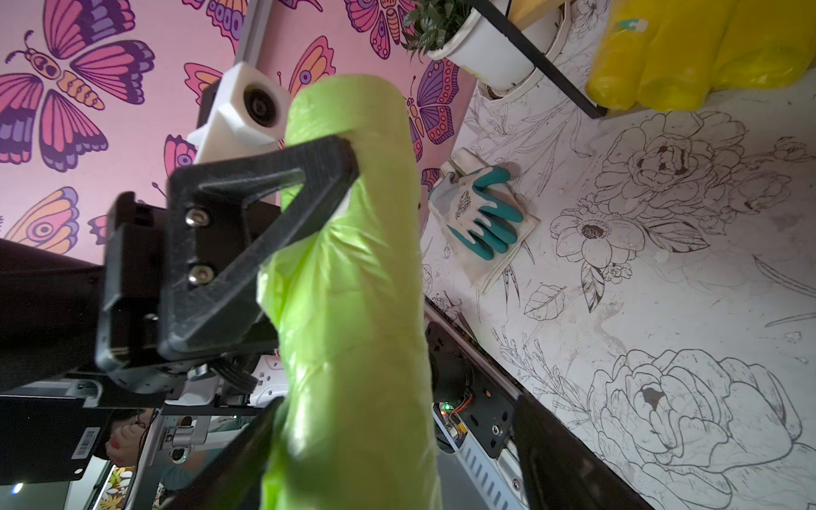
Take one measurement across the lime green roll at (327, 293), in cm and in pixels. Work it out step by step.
Physical span ≈ 4.9 cm
Opposite edges: (258, 295), (422, 292)
Span in the image = √((422 - 258)² + (295 - 292)²) = 164 px
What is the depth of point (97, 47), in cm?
40.6
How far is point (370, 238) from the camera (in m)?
0.09
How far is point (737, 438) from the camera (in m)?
0.20
